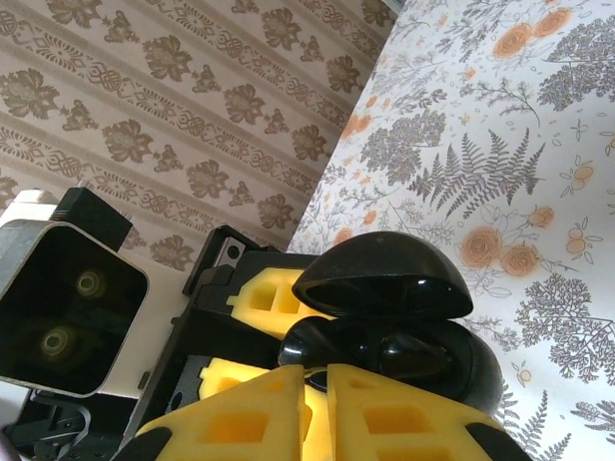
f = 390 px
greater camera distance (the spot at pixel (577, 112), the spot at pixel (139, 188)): the spot at pixel (139, 188)
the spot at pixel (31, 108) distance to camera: 54.5 centimetres
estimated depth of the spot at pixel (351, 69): 72.8 centimetres
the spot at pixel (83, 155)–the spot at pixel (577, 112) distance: 62.1 centimetres
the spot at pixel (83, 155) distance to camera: 58.3 centimetres
